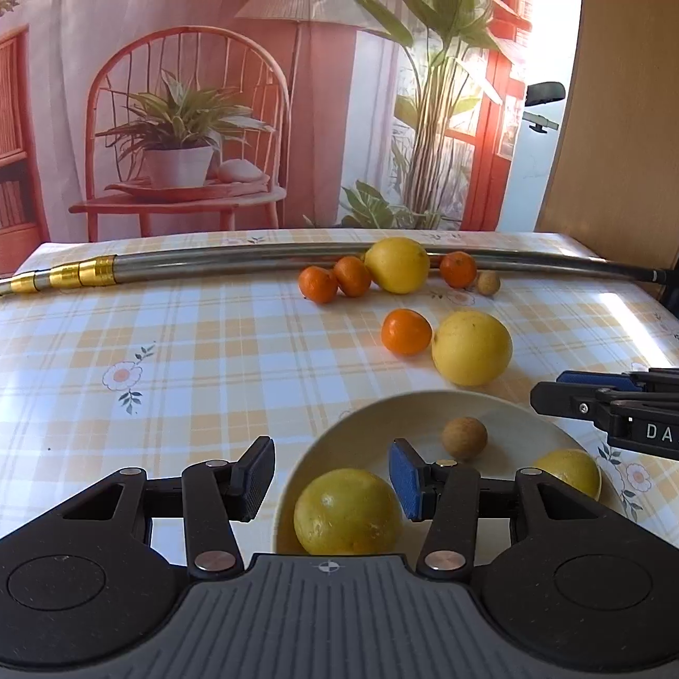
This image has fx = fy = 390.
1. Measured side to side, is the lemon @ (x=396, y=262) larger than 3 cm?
yep
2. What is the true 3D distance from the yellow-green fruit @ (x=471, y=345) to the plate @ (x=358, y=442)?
roughly 10.4 cm
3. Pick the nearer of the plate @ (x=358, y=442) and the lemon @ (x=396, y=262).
the plate
